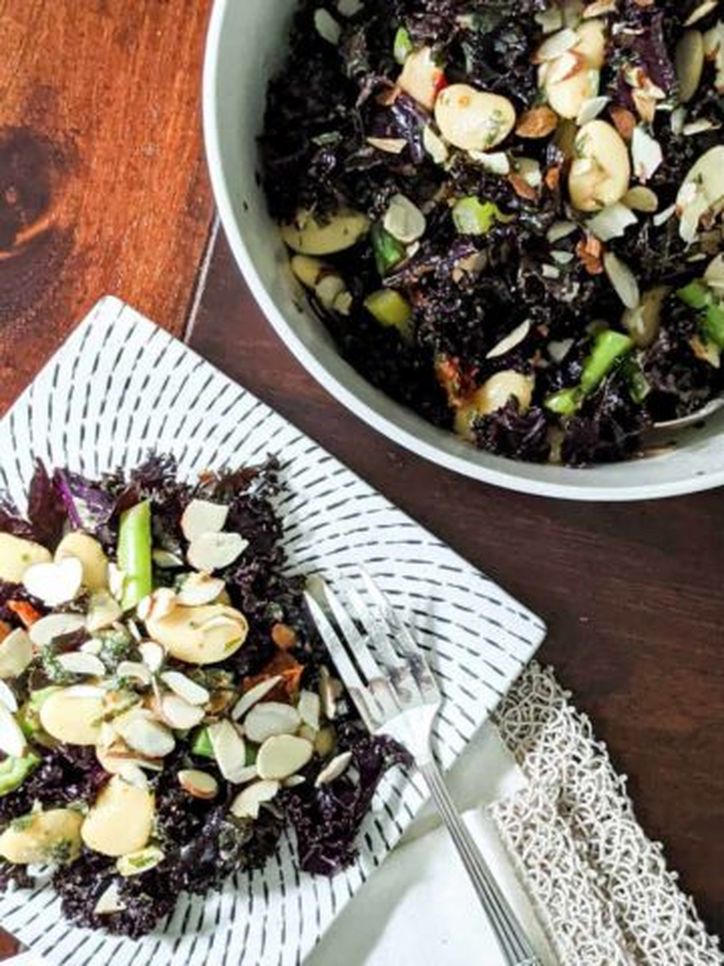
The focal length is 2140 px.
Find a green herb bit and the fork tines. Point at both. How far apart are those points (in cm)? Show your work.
Green herb bit: pixel (135, 554), depth ~ 76.0 cm
Fork tines: pixel (373, 651), depth ~ 77.0 cm
Difference in the image plane ~ 9.1 cm
Depth difference = 77.0 - 76.0 = 1.0 cm
Total distance = sqrt(difference in the image plane**2 + depth difference**2) = sqrt(9.1**2 + 1.0**2) = 9.2 cm
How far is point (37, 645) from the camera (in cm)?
76.4
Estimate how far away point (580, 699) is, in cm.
78.5
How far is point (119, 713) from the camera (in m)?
0.75
